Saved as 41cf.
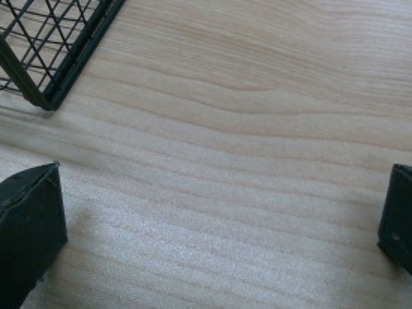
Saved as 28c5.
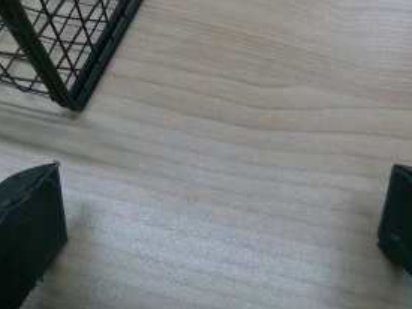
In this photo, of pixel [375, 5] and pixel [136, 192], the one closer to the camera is pixel [136, 192].
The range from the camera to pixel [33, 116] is 112 millimeters.
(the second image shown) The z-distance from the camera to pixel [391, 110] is 118 millimeters.
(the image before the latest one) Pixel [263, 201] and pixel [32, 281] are 65 millimeters apart.
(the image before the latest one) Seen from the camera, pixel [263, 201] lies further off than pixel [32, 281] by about 32 millimeters.
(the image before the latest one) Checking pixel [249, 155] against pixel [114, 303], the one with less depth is pixel [114, 303].
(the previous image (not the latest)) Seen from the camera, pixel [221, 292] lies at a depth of 89 millimeters.
